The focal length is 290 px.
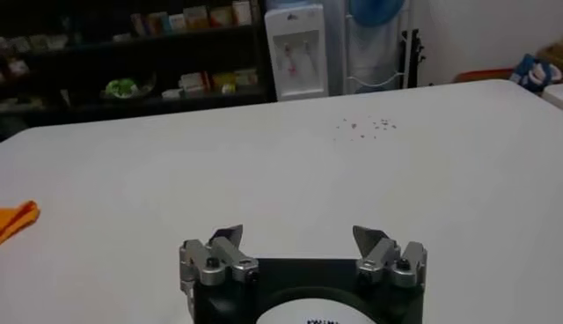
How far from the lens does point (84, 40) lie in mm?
1822

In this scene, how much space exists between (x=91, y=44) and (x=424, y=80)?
7.025ft

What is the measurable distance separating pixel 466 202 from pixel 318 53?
136.4 cm

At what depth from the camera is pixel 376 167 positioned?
0.42 metres

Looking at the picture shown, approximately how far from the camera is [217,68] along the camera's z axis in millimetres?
1987

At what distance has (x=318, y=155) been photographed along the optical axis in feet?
1.54

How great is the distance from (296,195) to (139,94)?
1.84 m

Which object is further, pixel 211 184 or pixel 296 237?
pixel 211 184

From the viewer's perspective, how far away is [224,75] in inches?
75.75

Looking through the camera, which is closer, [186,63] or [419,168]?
[419,168]

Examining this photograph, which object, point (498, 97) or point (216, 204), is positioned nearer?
point (216, 204)

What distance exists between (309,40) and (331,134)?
3.782 feet

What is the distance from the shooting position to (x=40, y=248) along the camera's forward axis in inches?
14.91

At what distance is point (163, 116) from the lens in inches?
28.10

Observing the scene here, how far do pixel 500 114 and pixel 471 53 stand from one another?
1650 mm

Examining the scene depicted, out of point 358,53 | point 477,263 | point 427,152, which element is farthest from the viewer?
point 358,53

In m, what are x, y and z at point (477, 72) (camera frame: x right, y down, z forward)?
(1.245, -0.585, 1.846)

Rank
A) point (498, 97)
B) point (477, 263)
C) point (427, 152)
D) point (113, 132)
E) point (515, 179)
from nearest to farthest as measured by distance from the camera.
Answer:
point (477, 263), point (515, 179), point (427, 152), point (498, 97), point (113, 132)

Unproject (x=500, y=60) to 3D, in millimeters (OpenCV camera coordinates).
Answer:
(1369, -650, 1807)

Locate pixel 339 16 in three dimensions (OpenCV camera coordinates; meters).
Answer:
(0.333, -0.884, 1.728)

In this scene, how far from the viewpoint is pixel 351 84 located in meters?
1.81

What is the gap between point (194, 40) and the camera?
6.228 feet

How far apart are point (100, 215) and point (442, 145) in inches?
20.66
